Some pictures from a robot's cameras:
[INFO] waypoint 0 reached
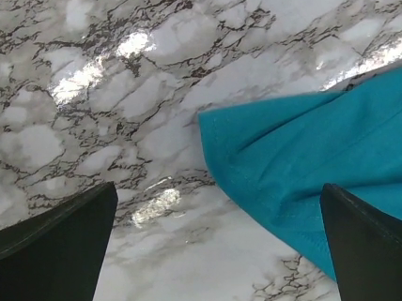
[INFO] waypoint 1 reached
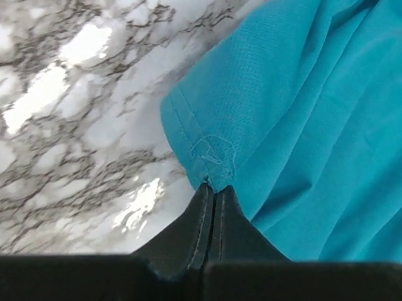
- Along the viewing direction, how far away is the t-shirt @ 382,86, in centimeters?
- Roughly 24.6 centimetres from the viewpoint.
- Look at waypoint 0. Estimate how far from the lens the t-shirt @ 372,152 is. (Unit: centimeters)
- Approximately 19.2 centimetres.
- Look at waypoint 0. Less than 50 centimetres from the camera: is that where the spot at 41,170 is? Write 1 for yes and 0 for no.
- 1
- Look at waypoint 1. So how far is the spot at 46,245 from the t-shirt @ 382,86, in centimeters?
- I'd say 25.2 centimetres.
